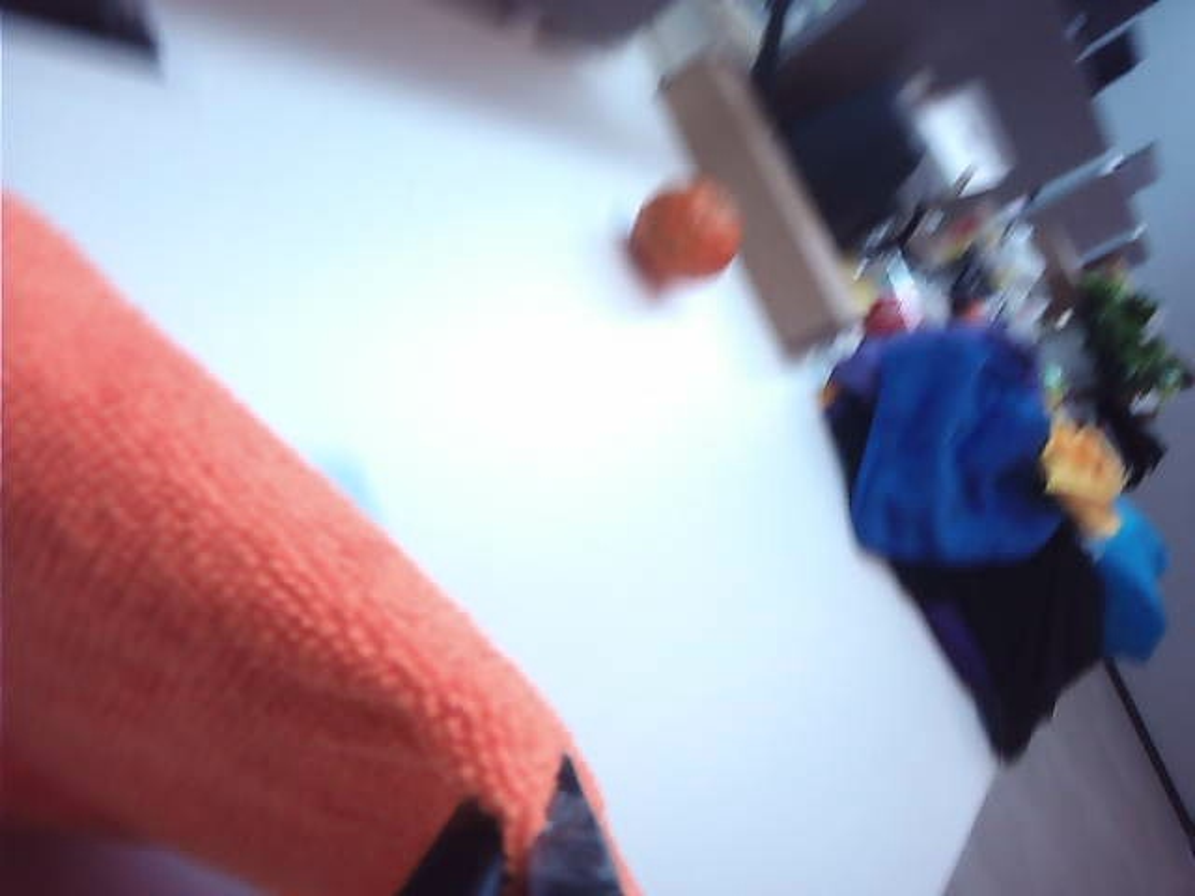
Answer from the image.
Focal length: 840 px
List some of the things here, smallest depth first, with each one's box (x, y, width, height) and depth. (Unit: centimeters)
1. blue cloth: [312, 452, 67, 69]; 32.2 cm
2. blue cloth: [851, 327, 211, 239]; 77.3 cm
3. black cloth: [827, 394, 277, 366]; 83.0 cm
4. yellow cloth: [1042, 414, 84, 124]; 83.1 cm
5. blue cloth: [1096, 498, 73, 163]; 89.0 cm

